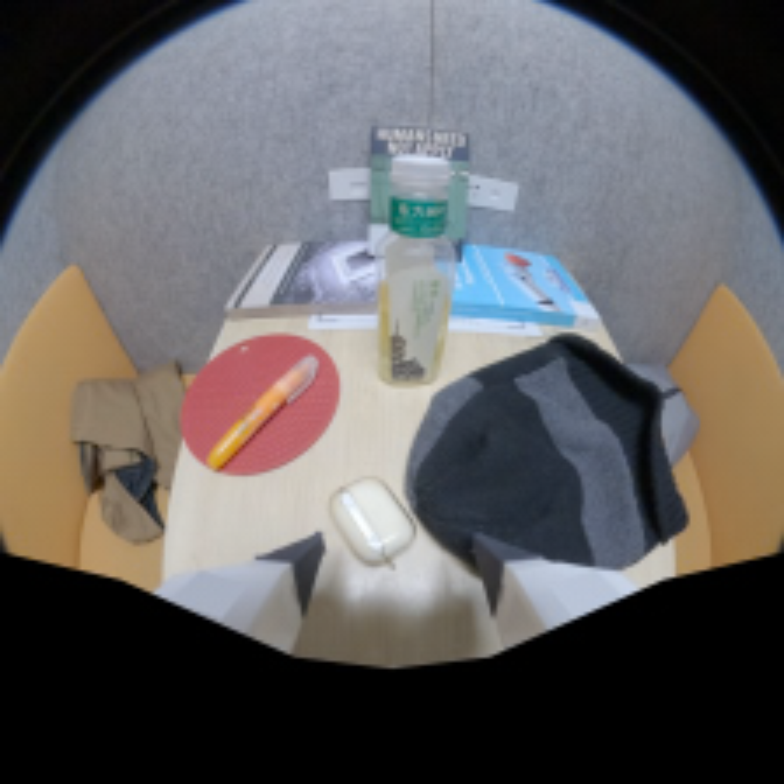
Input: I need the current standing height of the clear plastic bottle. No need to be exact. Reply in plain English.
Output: As it sits, the clear plastic bottle is 20 centimetres tall.
